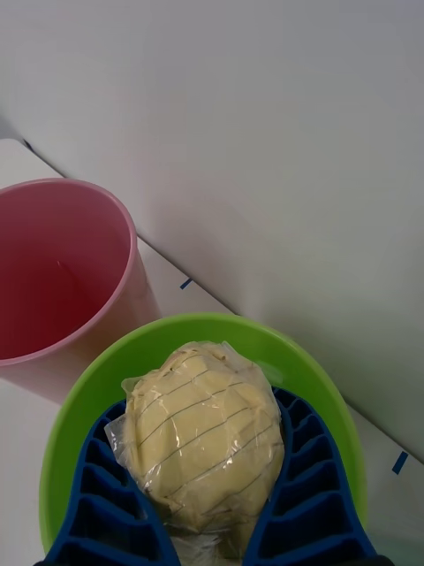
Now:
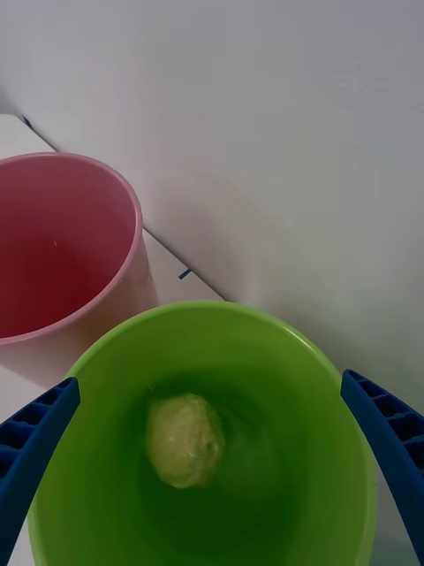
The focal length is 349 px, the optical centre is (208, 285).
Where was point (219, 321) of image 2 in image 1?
[213, 331]
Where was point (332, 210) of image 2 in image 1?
[317, 218]
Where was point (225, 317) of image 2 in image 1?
[219, 327]
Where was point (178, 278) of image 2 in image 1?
[180, 287]
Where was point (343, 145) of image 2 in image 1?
[320, 158]
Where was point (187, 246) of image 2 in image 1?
[186, 257]
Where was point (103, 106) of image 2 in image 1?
[98, 128]
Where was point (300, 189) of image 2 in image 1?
[286, 200]
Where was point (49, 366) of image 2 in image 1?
[57, 381]
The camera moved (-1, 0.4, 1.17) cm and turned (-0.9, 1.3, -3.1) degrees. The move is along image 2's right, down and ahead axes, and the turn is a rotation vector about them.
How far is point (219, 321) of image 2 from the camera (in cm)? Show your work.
Same point in image 1: (213, 331)
Lens distortion: small
Without the rotation = (213, 331) rotated by (0.9, -1.3, 3.1) degrees = (203, 325)
Disparity in x = 203 - 219 = -16 px
Pixels from centre = 203 - 208 = -5 px
Depth = (focal length * move right - pixels from centre * move ahead) / disparity = (349 * (-1) - (-5) * 1.17) / (-16) = (-349 - (-5.85)) / (-16) = -343.15 / (-16) = 21.4 cm
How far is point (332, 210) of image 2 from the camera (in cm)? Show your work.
Same point in image 1: (317, 218)
Lens distortion: small
Without the rotation = (317, 218) rotated by (0.9, -1.3, 3.1) degrees = (312, 219)
Disparity in x = 312 - 332 = -20 px
Pixels from centre = 312 - 208 = 104 px
Depth = (focal length * move right - pixels from centre * move ahead) / disparity = (349 * (-1) - 104 * 1.17) / (-20) = (-349 - 121.68) / (-20) = -470.68 / (-20) = 23.5 cm
